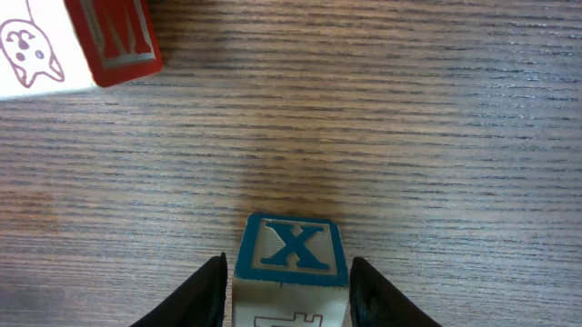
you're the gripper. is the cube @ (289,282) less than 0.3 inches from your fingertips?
no
